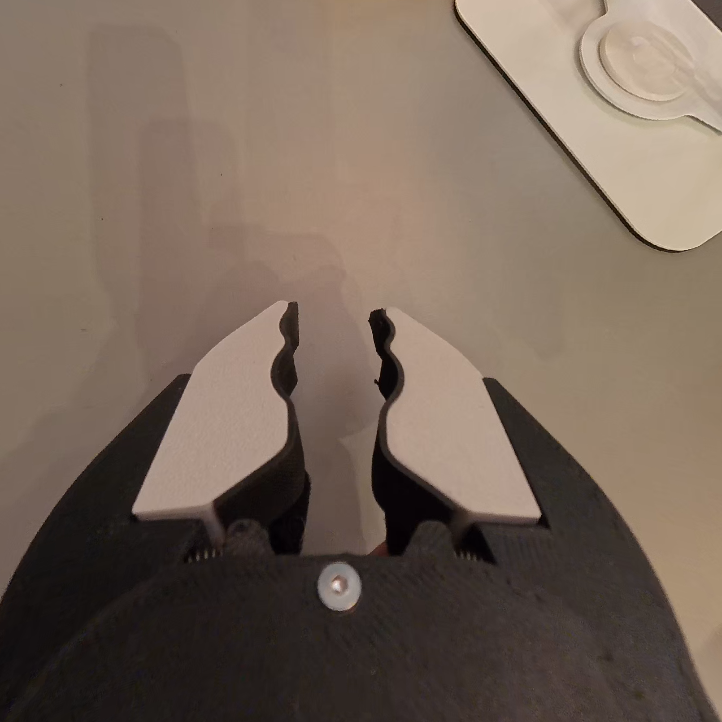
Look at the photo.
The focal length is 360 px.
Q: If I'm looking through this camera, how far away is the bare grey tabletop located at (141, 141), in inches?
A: 7.0 in
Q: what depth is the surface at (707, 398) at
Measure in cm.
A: 20.4 cm
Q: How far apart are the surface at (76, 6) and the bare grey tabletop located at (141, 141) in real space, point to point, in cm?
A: 10.1 cm
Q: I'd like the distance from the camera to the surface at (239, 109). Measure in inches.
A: 7.5 in
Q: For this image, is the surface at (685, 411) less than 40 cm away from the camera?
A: Yes
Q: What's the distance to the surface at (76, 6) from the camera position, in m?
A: 0.186 m
